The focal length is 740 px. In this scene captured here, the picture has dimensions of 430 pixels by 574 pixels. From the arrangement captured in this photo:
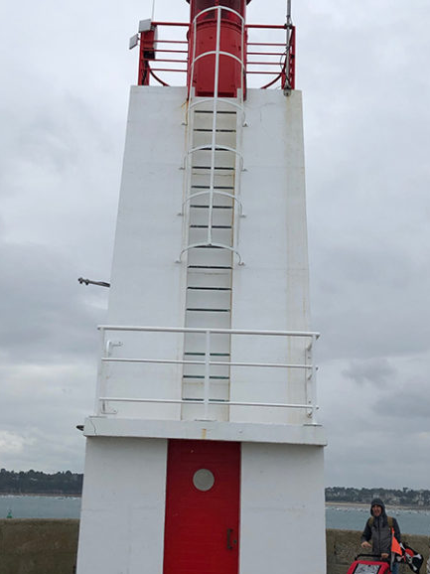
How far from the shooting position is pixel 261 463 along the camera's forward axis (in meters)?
9.13

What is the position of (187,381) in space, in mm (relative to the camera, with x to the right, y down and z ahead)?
(-376, 1273, 9891)

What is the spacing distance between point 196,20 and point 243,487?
294 inches

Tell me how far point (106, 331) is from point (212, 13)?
5.60 meters

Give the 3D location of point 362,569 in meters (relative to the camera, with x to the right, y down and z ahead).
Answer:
(2.03, 3.89, 10.19)

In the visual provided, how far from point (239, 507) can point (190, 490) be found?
0.65 meters

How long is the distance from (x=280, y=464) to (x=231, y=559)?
1298 millimetres

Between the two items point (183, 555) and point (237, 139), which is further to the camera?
point (237, 139)

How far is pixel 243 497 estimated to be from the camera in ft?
29.6

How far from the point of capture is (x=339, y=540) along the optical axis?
13.5 m

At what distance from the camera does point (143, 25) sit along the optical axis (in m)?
12.3

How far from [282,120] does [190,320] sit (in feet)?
11.3

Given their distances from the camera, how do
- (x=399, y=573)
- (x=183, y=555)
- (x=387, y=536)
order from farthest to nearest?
(x=399, y=573)
(x=387, y=536)
(x=183, y=555)

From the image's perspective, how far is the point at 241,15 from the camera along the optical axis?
40.4 ft

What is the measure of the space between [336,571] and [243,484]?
17.5 feet

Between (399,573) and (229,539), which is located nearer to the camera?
(229,539)

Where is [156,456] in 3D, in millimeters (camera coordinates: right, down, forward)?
(-727, 2094, 9088)

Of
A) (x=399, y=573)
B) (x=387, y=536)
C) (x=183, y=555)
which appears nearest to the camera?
(x=183, y=555)

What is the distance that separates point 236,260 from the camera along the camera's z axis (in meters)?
10.4

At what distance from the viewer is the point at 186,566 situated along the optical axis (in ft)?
29.4

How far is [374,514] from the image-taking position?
35.1 ft

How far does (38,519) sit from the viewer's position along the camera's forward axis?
1289 centimetres
